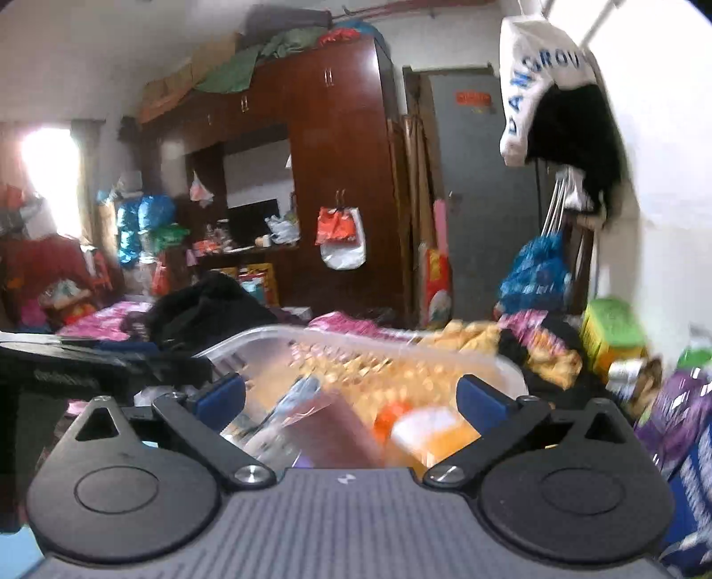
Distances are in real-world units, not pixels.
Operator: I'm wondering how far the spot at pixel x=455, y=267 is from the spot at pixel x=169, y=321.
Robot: About 1.99 meters.
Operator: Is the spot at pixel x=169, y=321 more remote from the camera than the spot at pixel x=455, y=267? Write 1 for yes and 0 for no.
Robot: 0
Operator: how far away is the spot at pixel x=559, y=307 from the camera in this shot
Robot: About 1.22 meters.
